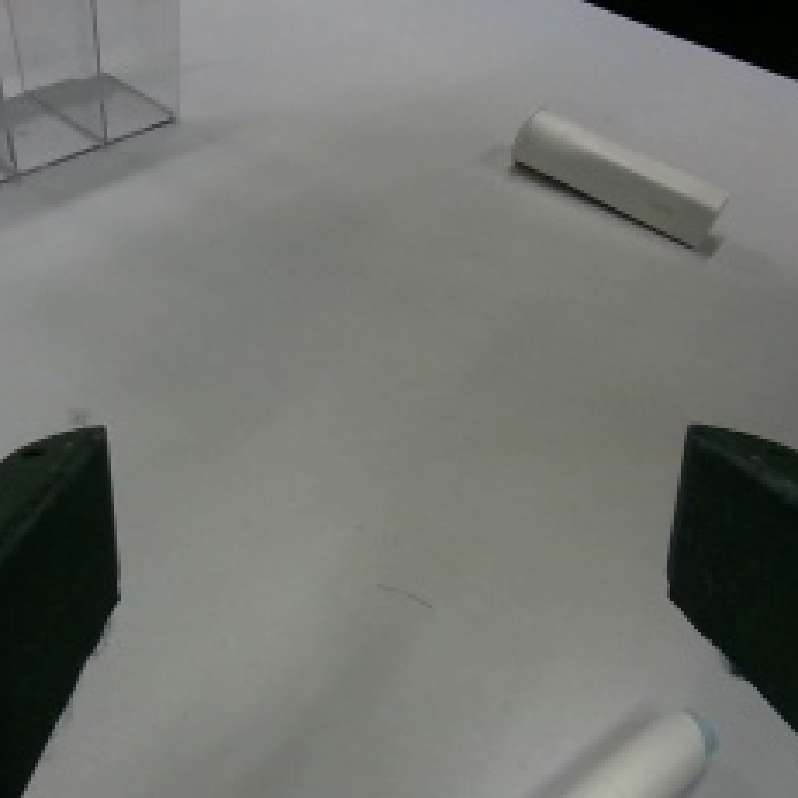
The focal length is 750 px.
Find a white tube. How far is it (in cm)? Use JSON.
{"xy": [633, 181], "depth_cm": 30.6}
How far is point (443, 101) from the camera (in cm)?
37.8
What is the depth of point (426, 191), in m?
0.314
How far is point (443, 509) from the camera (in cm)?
20.0
